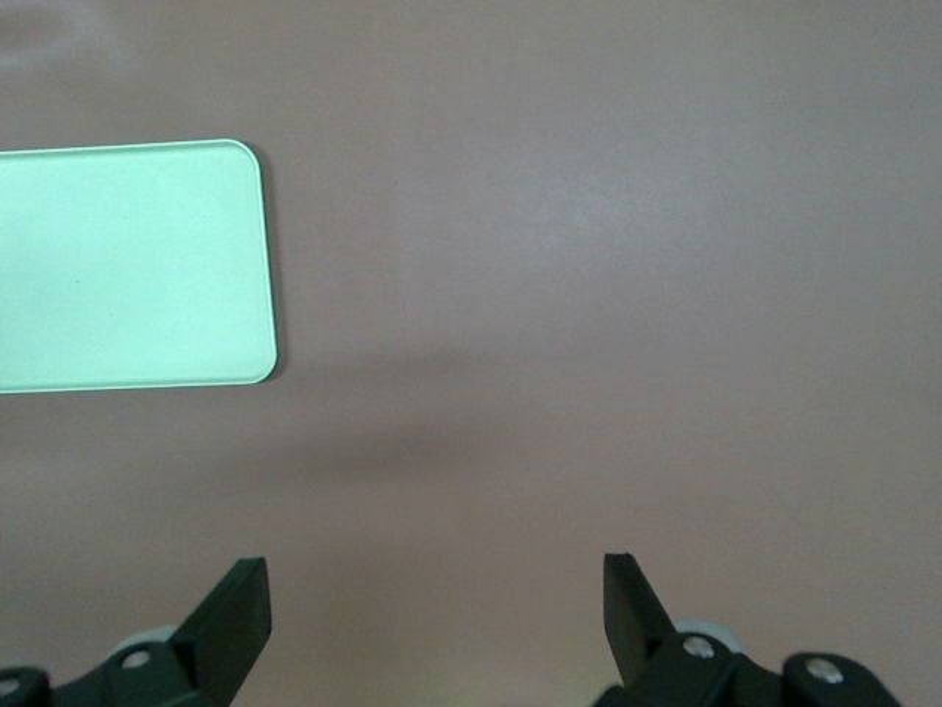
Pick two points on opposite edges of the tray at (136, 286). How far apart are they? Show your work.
Actual size ≈ 26.7 cm
Opposite edges: (129, 146), (139, 386)
Apparent size = √((139 − 129)² + (386 − 146)²) = 240 px
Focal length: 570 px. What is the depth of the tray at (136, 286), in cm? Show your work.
Depth = focal length × actual size ÷ apparent size = 570 × 26.7 ÷ 240 = 63.4 cm
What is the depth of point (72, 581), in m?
0.701
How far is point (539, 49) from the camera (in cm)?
58.2
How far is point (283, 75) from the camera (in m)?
0.598
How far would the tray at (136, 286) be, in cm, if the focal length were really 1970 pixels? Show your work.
Depth = focal length × actual size ÷ apparent size = 1970 × 26.7 ÷ 240 = 219.2 cm
